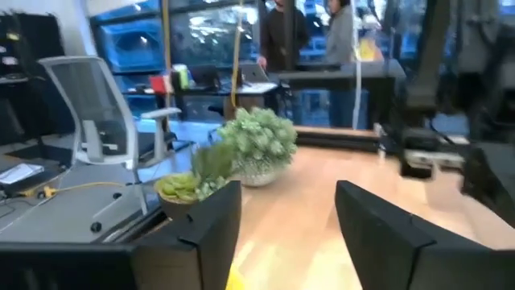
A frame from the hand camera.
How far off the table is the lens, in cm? 25.3
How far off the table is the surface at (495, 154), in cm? 15.8
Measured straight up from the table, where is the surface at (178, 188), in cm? 6.9
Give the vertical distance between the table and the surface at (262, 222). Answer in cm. 0.0
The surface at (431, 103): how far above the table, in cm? 12.9
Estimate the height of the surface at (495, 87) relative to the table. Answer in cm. 20.5
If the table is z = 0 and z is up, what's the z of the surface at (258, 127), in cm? 12.1
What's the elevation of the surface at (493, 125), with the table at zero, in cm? 17.3
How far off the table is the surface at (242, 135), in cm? 10.8
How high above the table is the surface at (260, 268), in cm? 0.0
